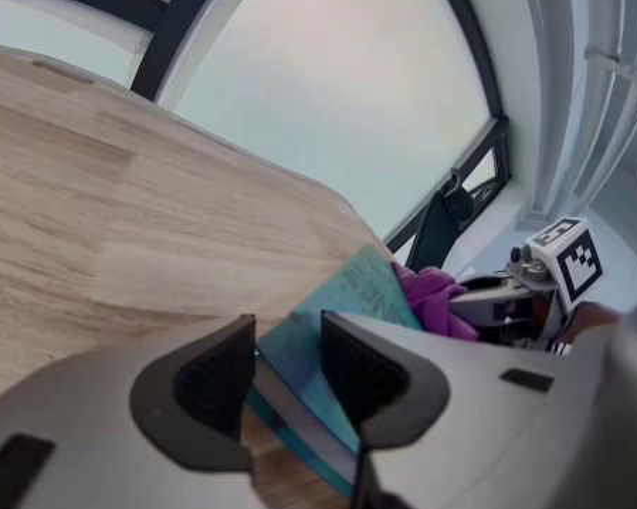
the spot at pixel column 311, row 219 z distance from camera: 0.326 m
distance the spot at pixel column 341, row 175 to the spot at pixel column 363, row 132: 0.225 m
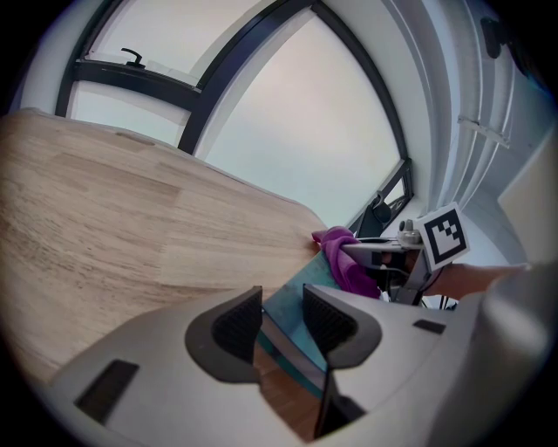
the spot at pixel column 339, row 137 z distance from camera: 0.754 m
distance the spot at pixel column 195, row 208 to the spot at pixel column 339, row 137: 0.964 m
